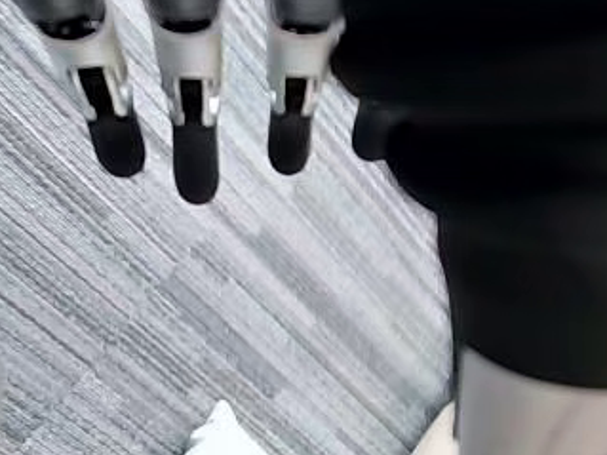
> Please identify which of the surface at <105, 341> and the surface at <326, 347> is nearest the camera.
The surface at <105, 341>
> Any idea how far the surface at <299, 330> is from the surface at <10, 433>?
13.7 in
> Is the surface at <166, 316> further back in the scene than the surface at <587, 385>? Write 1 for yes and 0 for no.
1
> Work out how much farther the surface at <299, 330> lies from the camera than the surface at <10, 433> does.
7.6 in
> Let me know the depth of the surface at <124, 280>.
23.5 in
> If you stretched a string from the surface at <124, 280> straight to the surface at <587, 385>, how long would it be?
22.8 in
